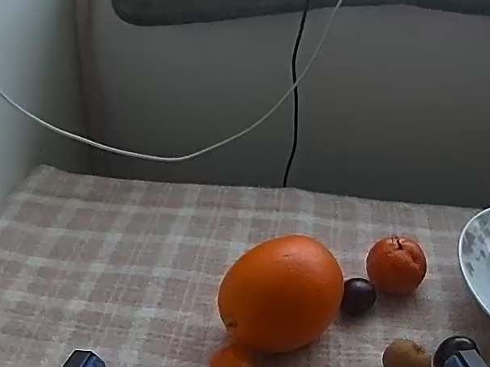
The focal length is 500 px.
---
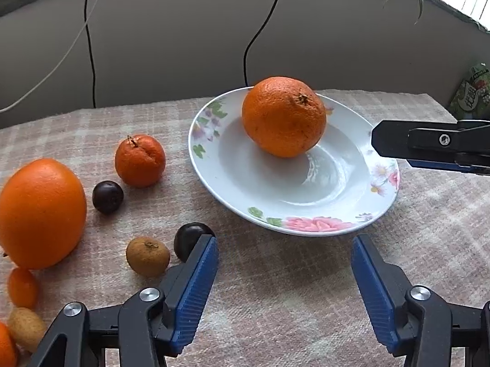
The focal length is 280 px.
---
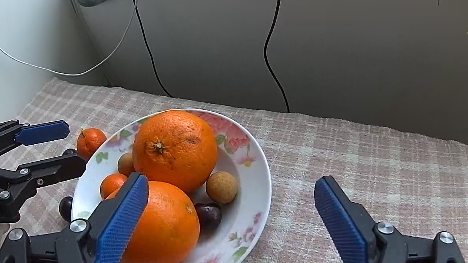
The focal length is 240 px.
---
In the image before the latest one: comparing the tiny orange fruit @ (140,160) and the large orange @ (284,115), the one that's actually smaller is the tiny orange fruit.
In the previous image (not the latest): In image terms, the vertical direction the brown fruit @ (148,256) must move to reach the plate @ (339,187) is up.
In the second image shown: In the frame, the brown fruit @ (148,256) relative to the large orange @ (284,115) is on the left.
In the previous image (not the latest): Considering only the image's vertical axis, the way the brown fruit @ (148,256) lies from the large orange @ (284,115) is down.
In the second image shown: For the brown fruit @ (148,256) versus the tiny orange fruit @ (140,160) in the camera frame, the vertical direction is down.
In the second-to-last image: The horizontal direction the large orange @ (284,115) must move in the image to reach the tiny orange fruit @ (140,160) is left.
